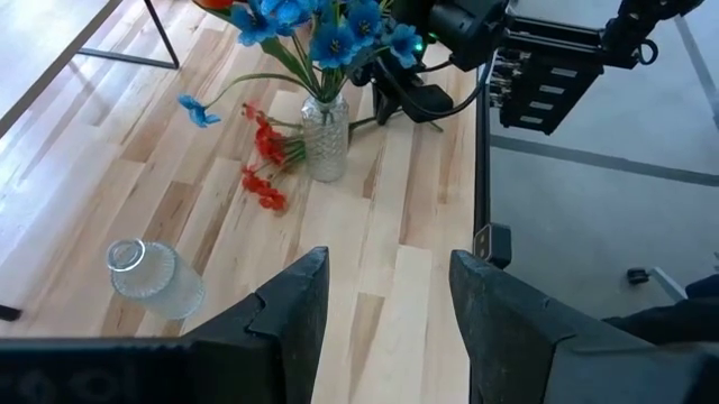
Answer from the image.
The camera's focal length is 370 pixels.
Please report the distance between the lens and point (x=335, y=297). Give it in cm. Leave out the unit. 42
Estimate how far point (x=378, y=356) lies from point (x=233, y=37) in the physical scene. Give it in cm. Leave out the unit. 56
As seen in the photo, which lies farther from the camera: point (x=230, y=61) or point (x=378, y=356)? point (x=230, y=61)
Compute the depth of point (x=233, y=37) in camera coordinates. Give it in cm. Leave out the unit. 62
